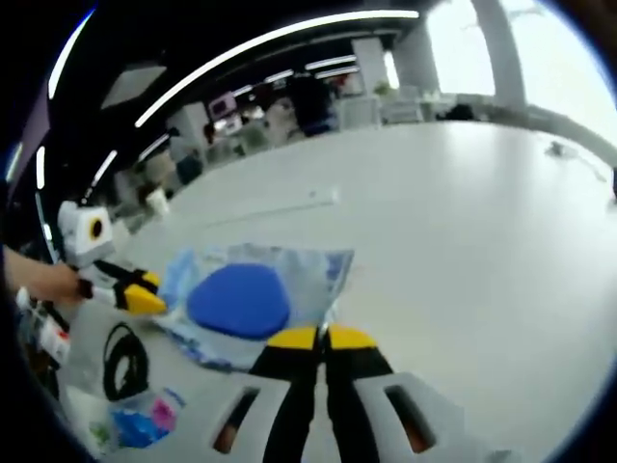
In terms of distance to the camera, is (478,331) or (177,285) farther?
(177,285)

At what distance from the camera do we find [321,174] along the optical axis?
0.394 metres

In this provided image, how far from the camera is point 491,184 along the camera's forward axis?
22.7 centimetres

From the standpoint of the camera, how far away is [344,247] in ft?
0.679

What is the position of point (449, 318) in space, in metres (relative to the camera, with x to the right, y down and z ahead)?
(0.094, 0.060, 0.115)

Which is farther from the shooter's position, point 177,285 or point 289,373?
point 177,285

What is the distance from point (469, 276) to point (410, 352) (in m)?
0.084

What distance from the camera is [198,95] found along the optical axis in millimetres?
3211

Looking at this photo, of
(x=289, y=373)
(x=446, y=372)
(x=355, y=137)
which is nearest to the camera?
(x=289, y=373)

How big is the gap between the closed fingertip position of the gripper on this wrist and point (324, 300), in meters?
0.021

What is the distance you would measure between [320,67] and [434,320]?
5.312 m

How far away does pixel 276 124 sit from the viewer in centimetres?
208.3

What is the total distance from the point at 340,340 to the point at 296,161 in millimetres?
512

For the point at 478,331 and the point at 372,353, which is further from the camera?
the point at 478,331

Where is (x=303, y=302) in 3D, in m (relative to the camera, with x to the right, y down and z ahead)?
(-0.011, 0.051, 0.150)

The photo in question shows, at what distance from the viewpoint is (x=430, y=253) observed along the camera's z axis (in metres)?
0.169

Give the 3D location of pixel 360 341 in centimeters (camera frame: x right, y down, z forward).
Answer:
(2.0, 5.0, 8.6)

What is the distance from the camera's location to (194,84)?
3.000 m

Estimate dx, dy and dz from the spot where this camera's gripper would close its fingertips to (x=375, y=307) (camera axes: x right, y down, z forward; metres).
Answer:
(0.032, -0.001, 0.016)

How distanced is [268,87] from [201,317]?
3.354 metres

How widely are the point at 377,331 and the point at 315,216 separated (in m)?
0.175

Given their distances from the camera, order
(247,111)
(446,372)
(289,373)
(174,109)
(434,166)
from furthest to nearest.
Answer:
(174,109)
(247,111)
(434,166)
(446,372)
(289,373)

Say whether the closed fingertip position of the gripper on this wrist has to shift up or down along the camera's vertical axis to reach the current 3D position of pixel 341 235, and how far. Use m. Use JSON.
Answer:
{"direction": "up", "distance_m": 0.054}

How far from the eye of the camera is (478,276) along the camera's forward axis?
0.430 ft

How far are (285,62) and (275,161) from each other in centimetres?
465.4

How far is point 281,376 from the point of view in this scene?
2.42 inches

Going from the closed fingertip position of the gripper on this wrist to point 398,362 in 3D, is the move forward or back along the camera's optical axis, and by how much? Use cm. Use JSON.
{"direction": "back", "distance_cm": 2.3}
